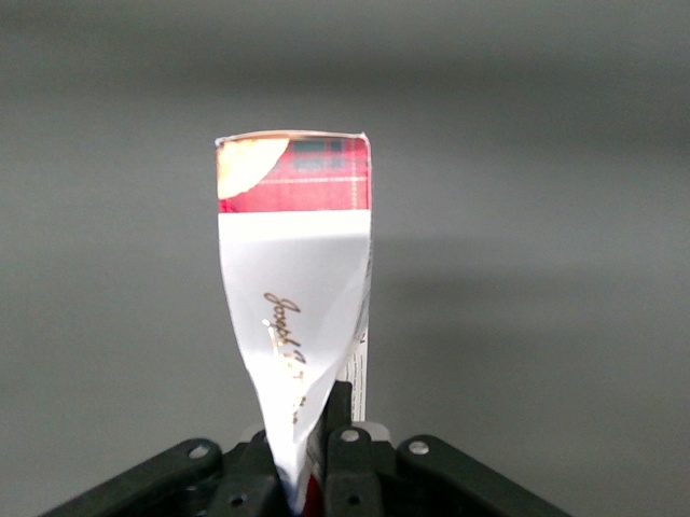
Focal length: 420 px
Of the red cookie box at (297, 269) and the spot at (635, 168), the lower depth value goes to the red cookie box at (297, 269).
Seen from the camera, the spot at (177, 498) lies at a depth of 101 millimeters.
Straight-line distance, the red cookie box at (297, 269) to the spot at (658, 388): 533 millimeters.
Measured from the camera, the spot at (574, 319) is 464 millimeters away.
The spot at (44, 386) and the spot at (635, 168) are 725 millimeters apart.
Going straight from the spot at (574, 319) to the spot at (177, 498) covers 467 millimeters.
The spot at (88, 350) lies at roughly 499 millimeters from the camera.
